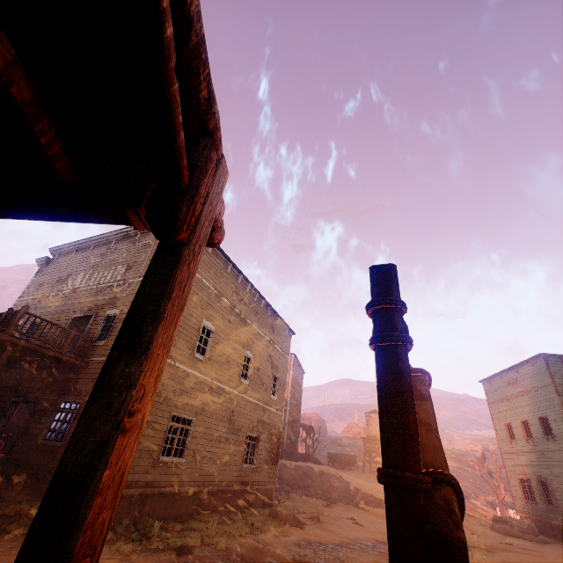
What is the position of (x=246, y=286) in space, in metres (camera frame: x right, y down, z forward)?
(-2.10, 0.29, 17.00)

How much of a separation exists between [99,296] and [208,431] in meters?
8.74

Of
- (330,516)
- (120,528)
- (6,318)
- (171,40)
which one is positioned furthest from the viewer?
(330,516)

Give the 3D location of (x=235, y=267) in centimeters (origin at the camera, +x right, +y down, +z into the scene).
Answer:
(-259, -77, 1580)

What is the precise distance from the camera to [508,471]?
2341 cm

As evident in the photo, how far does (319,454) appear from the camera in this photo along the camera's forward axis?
1826 inches

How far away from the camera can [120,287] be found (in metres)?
14.2

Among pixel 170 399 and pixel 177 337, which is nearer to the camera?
pixel 170 399

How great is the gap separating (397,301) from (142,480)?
36.7ft

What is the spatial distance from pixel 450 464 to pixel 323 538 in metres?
43.8

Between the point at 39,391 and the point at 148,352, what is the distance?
15.8 metres

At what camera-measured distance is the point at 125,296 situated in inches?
537

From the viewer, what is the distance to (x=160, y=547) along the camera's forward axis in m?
7.37

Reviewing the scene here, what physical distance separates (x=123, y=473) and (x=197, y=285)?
12480mm

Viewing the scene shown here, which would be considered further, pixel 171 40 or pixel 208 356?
pixel 208 356

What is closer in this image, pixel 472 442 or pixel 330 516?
pixel 330 516

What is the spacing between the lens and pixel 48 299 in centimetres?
1641

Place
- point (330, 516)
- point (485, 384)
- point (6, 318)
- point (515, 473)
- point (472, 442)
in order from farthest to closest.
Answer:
point (472, 442) → point (485, 384) → point (515, 473) → point (330, 516) → point (6, 318)

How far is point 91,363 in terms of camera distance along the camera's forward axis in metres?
11.9

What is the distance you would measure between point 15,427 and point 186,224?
2417 cm

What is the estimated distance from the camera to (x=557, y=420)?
19.2 metres

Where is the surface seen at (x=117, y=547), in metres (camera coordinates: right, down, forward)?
(-3.96, 6.43, 6.80)

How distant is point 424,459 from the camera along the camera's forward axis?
4.55ft
